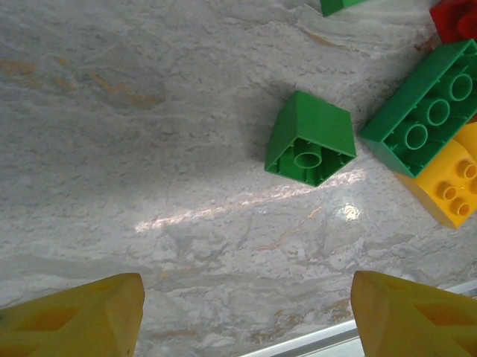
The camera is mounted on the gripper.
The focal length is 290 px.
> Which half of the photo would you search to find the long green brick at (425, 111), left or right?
right
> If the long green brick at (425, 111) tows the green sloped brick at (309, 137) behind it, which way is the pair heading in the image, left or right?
right
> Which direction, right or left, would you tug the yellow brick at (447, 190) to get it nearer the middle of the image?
left
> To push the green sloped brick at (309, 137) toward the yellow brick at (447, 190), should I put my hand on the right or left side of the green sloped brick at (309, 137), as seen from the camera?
left
